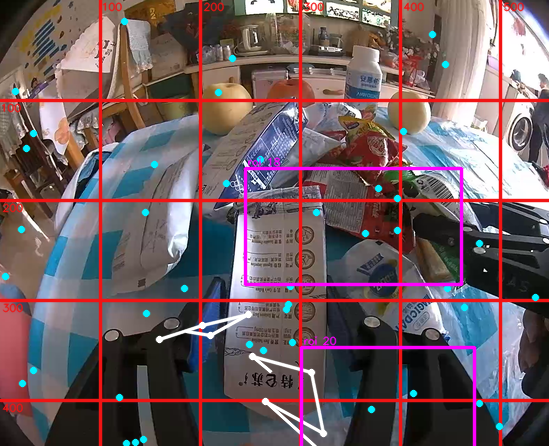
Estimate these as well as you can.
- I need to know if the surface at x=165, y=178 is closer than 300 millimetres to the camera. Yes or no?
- Yes.
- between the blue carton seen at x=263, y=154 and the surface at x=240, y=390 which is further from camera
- The blue carton seen at x=263, y=154.
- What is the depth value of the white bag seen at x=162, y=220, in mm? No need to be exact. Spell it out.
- One hundred twenty-eight millimetres.
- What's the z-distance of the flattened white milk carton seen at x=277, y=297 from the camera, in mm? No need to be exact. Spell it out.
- One hundred three millimetres.
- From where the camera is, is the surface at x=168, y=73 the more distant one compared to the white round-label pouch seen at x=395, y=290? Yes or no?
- Yes.
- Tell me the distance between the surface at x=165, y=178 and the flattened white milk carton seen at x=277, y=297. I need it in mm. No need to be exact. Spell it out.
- One hundred thirty-three millimetres.
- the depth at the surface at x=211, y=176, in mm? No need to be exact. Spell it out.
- One hundred fifty-one millimetres.
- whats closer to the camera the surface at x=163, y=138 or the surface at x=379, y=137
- The surface at x=379, y=137.
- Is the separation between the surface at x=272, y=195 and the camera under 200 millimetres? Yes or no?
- Yes.
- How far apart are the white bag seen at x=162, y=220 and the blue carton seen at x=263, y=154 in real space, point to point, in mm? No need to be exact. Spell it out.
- Eighty-five millimetres.
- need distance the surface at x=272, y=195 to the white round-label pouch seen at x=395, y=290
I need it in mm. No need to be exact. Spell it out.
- One hundred one millimetres.
